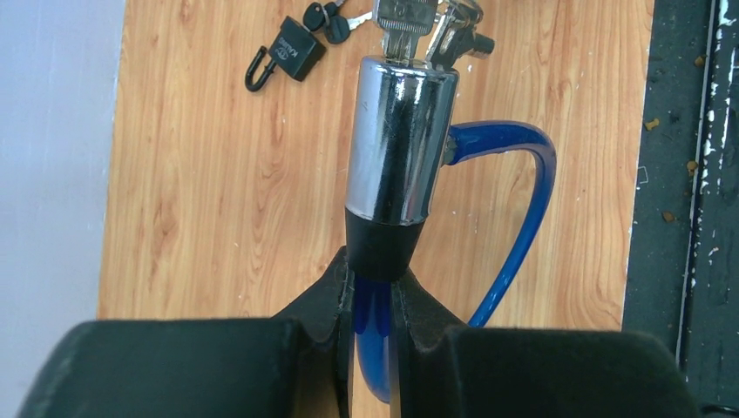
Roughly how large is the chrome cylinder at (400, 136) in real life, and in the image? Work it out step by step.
True size ≈ 3.9 cm
Endpoints: (388, 223), (411, 61)
Apparent size = √((411 − 388)² + (223 − 61)²) = 164 px
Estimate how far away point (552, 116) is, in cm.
31.3
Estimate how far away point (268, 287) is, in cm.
44.3
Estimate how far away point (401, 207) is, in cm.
9.5
